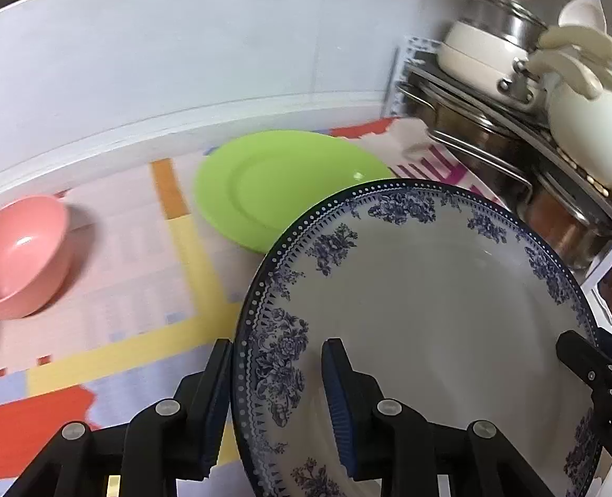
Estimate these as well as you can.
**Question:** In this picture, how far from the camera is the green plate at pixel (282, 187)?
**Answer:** About 33.5 centimetres.

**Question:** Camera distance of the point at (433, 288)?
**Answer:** About 14.9 centimetres.

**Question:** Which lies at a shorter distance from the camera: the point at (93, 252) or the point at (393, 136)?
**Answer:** The point at (93, 252).

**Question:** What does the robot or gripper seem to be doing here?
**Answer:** It seems to be handling a large plate with a blue floral border, perhaps moving or putting away dishes.

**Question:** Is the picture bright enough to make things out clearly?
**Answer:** Yes, the scene is evenly and brightly lit, so the objects are easy to make out.

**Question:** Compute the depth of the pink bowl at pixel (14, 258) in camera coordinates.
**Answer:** About 20.9 centimetres.

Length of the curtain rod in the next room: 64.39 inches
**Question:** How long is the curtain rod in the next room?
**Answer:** The curtain rod in the next room is 64.39 inches long.

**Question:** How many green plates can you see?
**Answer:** Just one.

